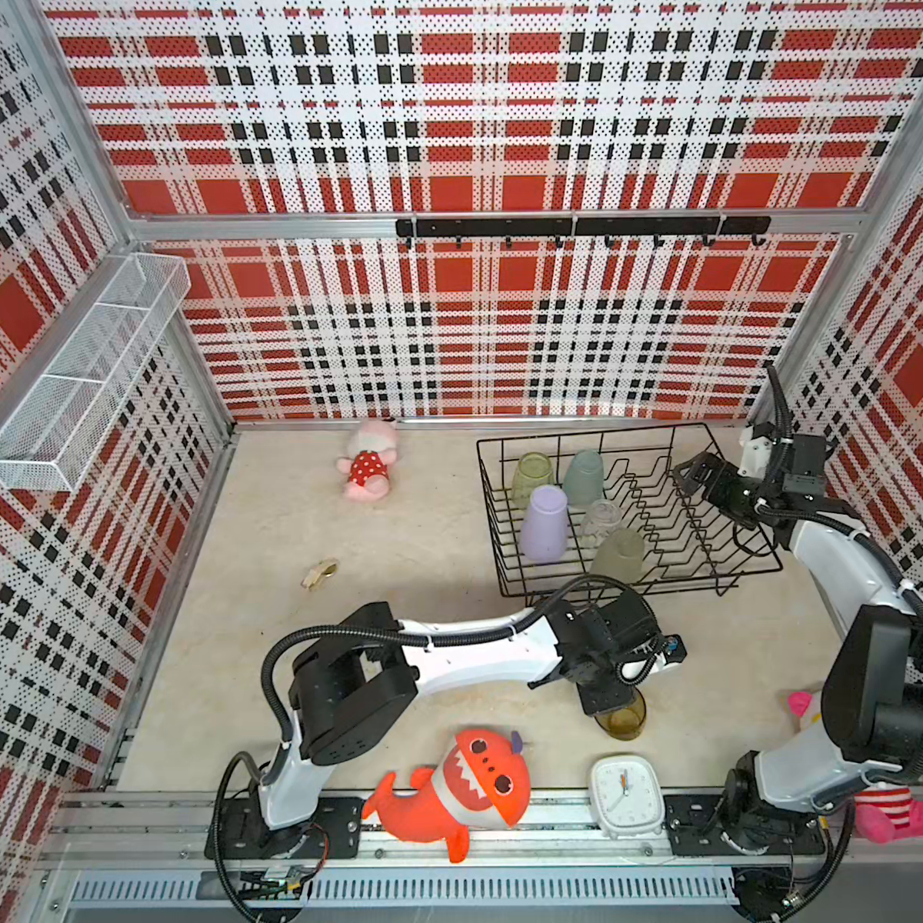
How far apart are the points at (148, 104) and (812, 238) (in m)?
1.05
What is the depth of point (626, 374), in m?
1.21
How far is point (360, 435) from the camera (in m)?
1.11
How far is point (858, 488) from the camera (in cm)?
96.3
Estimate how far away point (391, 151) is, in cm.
84.3
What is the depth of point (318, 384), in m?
1.21
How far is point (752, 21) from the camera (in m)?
0.72
